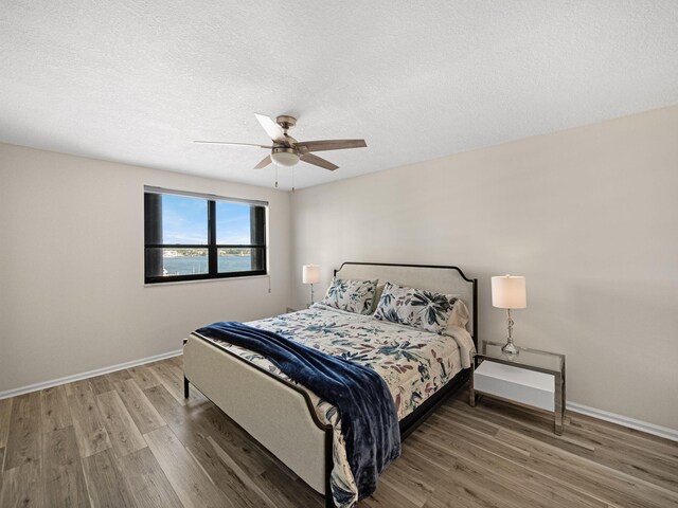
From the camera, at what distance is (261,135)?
2.65 metres

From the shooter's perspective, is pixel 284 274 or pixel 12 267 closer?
pixel 12 267

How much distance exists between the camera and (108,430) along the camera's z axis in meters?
2.26

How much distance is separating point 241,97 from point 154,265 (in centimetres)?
285

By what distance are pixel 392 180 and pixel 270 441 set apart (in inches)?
122

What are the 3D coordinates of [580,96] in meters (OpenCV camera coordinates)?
(1.69, -1.10, 2.02)

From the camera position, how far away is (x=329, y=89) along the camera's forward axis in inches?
75.4

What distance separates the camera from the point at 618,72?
1751mm

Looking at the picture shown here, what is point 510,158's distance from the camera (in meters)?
2.85

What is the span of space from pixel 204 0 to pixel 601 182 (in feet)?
9.99

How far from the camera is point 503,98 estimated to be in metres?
2.05

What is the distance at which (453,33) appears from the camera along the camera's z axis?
4.71ft

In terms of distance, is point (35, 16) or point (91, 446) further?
point (91, 446)

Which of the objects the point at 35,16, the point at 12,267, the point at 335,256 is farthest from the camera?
the point at 335,256

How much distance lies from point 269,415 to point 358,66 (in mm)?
2146

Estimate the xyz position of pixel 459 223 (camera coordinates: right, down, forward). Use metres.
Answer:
(1.33, -0.33, 3.19)

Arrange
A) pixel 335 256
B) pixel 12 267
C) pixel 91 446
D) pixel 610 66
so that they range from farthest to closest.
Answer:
pixel 335 256, pixel 12 267, pixel 91 446, pixel 610 66

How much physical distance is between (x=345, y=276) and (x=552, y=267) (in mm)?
2407

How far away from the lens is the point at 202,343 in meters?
2.49

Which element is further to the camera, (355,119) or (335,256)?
(335,256)

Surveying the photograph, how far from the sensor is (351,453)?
1.49 m

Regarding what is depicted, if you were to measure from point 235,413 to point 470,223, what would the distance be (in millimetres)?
2810

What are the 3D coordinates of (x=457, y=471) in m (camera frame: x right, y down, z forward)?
(0.75, 1.38, 1.84)
